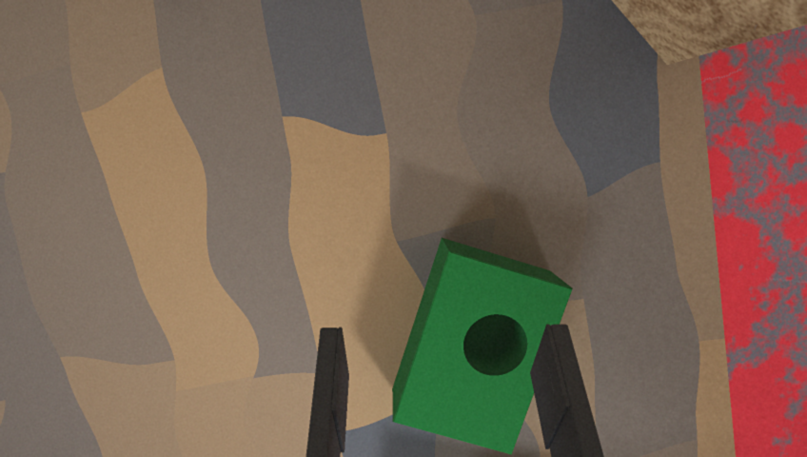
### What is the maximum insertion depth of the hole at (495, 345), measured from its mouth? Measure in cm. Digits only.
2

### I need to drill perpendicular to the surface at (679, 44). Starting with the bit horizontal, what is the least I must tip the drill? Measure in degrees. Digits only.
0

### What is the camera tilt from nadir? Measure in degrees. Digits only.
9

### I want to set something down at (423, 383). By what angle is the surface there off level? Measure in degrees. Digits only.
0

